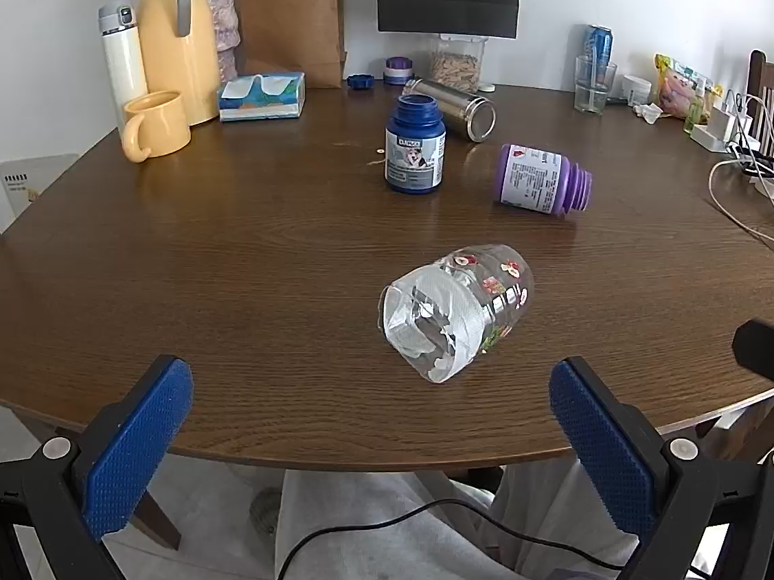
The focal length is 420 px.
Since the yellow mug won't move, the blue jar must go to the left in the image to meet it.
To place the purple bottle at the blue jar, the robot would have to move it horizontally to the left in the image.
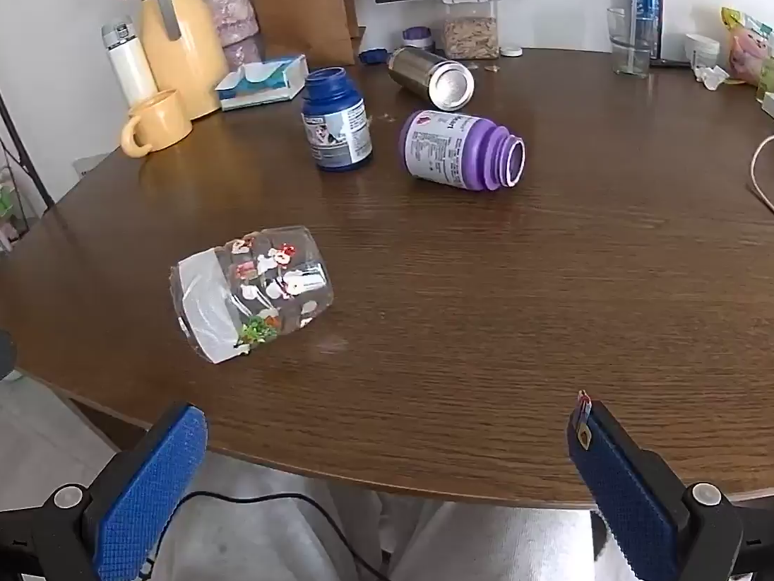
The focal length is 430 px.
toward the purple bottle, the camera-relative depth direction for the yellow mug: closer
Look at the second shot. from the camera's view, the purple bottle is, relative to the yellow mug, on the right.
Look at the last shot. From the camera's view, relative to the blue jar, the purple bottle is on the right.
